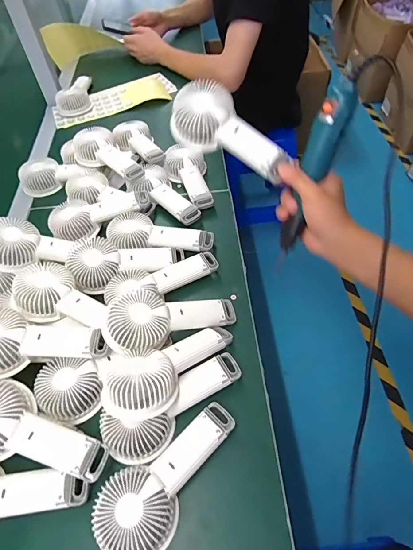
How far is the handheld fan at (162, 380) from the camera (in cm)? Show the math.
Opposite edges: (99, 377), (232, 339)
Physical size ≈ 17.3 cm
Apparent size = sqrt((232 - 99)^2 + (377 - 339)^2) = 138 px
Focal length ≈ 350 px
Depth = focal length * physical size / apparent size = 350 * 17.3 / 138 = 43.9 cm
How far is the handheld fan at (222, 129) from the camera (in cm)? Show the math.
Opposite edges: (172, 103), (292, 159)
Physical size ≈ 17.6 cm
Apparent size = sqrt((292 - 172)^2 + (159 - 103)^2) = 132 px
Depth = focal length * physical size / apparent size = 350 * 17.6 / 132 = 46.7 cm
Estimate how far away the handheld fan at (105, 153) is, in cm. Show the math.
Opposite edges: (72, 144), (143, 168)
Physical size ≈ 14.5 cm
Apparent size = sqrt((143 - 72)^2 + (168 - 144)^2) = 75 px
Depth = focal length * physical size / apparent size = 350 * 14.5 / 75 = 67.7 cm
